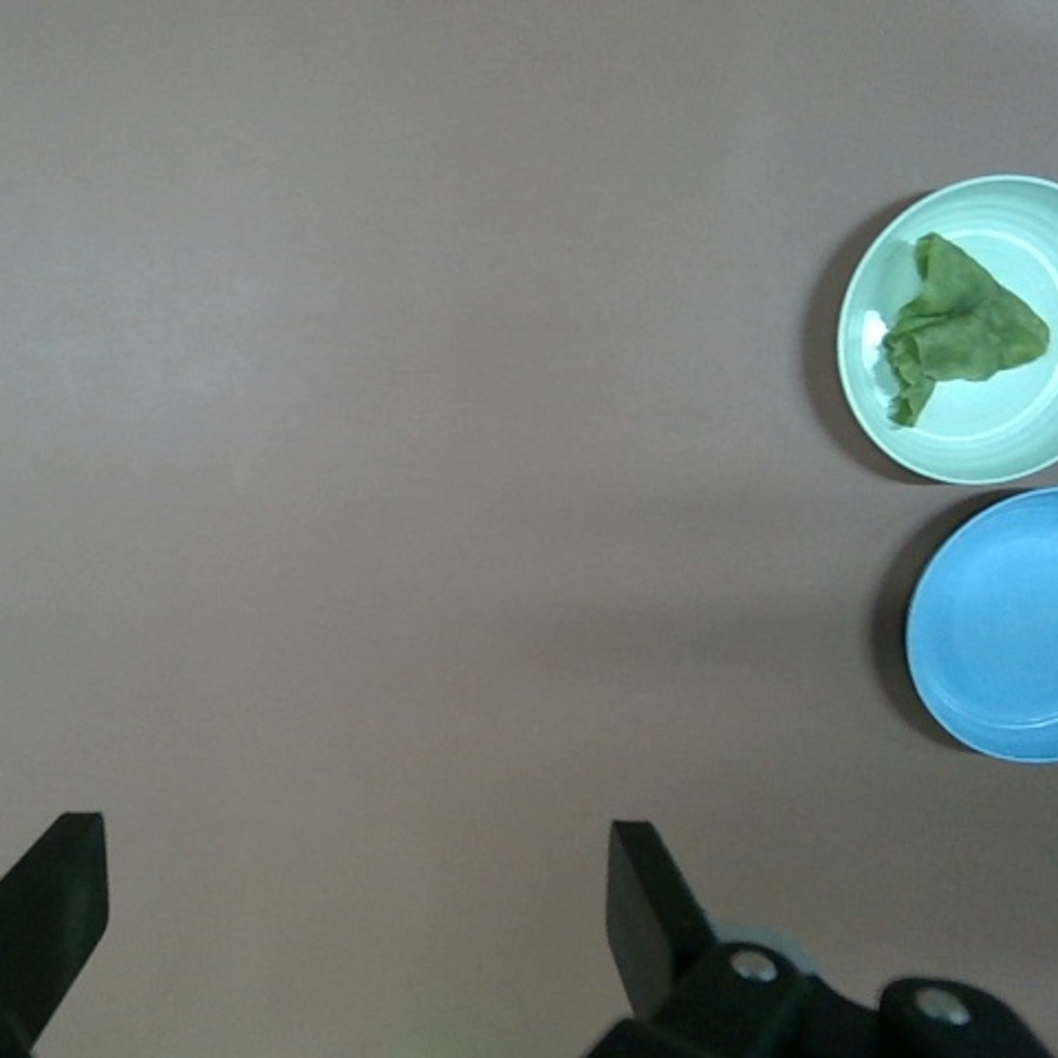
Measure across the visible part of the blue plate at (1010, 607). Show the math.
True size ≈ 18.9 cm
Edges: (1008, 499), (1008, 759)
Size in the image = 759 − 499 = 260 px
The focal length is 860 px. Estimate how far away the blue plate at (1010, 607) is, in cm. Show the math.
Depth = focal length × true size / size in the image = 860 × 18.9 / 260 = 62.5 cm
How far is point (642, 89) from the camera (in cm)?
56.0
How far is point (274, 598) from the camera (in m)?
0.614
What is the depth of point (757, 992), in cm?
9.9
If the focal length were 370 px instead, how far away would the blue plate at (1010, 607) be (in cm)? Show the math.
Depth = focal length × true size / size in the image = 370 × 18.9 / 260 = 26.9 cm
